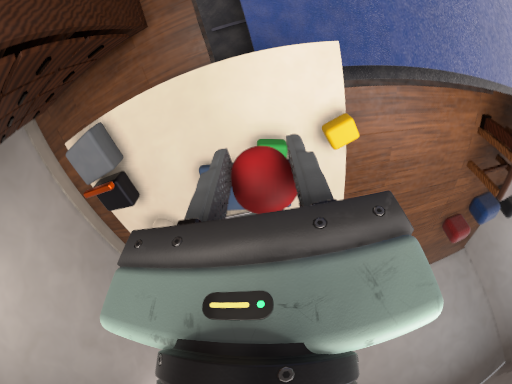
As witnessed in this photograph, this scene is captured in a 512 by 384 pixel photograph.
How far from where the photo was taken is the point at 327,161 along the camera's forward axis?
0.409 m

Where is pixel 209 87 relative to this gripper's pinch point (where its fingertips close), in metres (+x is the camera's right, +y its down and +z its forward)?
(-0.084, -0.155, 0.161)

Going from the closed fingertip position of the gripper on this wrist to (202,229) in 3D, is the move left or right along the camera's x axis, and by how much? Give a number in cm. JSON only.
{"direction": "left", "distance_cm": 2.2}

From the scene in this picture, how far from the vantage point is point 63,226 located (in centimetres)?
127.8

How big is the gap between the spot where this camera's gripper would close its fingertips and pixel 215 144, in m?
0.260

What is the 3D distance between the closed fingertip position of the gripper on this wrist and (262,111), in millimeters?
225

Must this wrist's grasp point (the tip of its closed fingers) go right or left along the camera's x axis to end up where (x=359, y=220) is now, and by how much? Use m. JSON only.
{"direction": "right", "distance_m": 0.030}

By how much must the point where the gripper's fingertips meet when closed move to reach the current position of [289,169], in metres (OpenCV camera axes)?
(0.021, 0.015, -0.016)

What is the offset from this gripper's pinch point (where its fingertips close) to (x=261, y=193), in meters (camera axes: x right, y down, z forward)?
(0.001, 0.031, -0.023)

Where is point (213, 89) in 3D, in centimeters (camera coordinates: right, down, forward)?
(-7.5, -18.2, 31.3)

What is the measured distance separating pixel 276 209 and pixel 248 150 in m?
0.045

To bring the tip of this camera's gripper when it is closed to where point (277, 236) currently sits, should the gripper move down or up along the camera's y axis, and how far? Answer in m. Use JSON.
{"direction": "down", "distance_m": 0.044}

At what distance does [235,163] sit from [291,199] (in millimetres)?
46

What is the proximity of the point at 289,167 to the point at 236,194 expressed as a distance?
4.1cm

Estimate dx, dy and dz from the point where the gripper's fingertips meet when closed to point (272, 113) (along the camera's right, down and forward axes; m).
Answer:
(0.028, -0.114, 0.194)

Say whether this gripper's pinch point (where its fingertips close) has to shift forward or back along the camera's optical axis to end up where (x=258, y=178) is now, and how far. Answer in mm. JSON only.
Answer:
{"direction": "back", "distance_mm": 24}

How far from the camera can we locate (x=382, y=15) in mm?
286

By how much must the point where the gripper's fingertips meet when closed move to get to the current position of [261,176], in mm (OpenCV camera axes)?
(1, 20, -24)

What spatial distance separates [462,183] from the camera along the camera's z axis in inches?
54.58

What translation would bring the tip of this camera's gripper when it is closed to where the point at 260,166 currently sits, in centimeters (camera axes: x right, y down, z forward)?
(0.1, 1.4, -2.3)
